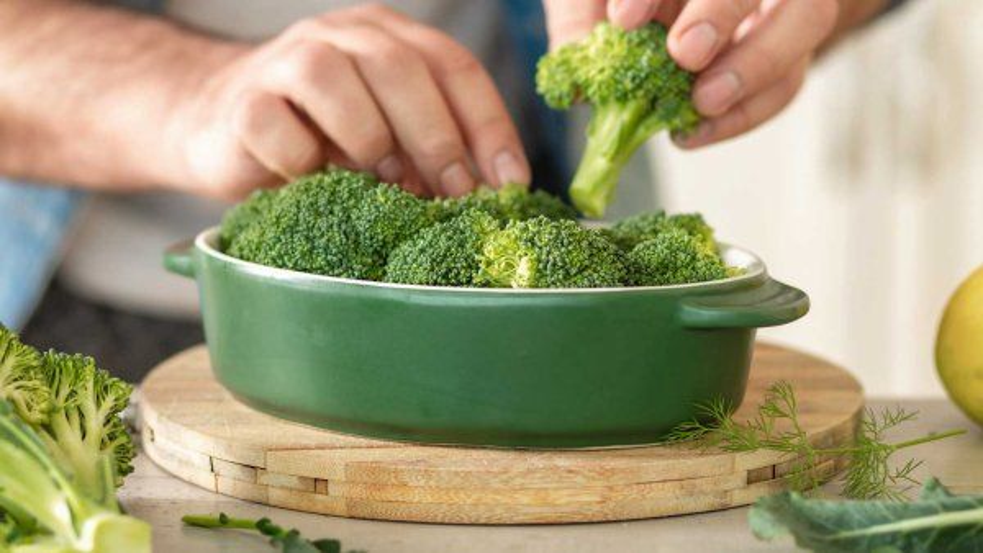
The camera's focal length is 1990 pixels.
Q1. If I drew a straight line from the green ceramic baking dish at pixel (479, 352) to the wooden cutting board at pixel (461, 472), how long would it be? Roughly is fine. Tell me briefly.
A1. Roughly 5 cm in a straight line.

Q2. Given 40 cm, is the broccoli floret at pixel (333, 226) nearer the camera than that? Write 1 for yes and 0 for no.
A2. 0

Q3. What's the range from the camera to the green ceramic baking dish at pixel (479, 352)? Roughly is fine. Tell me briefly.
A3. Close to 75 cm.

